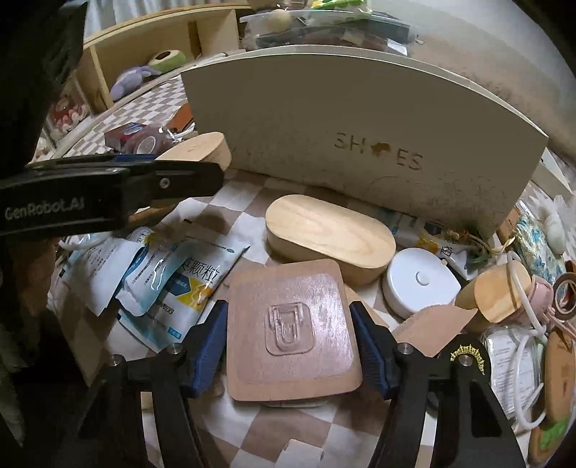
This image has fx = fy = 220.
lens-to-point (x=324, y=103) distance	12.8 cm
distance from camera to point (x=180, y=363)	6.7 cm
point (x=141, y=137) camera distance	19.4 cm
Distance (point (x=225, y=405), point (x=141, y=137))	27.4 cm
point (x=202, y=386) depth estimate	6.5 cm
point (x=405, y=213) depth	16.7 cm
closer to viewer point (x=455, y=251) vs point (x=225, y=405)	Point (x=225, y=405)
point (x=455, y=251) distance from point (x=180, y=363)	18.3 cm
